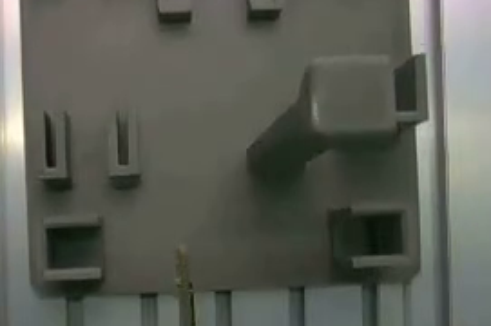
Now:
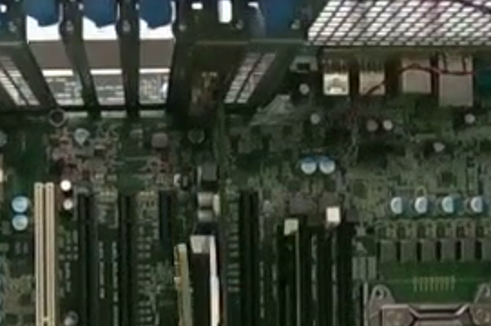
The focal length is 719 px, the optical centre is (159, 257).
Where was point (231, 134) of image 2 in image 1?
out of view
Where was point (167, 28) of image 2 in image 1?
out of view
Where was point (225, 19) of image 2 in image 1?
out of view
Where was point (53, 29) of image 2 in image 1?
out of view
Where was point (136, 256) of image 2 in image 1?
out of view
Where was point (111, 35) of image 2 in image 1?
out of view
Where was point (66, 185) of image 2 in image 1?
out of view
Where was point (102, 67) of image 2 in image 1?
out of view
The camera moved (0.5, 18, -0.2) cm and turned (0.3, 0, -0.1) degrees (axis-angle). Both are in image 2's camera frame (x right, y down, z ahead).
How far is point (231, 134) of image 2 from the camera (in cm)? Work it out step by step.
Same point in image 1: out of view, so can't triangulate
Depth ≈ 36.9 cm
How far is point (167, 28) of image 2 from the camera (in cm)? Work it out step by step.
Same point in image 1: out of view, so can't triangulate
Depth ≈ 26.0 cm
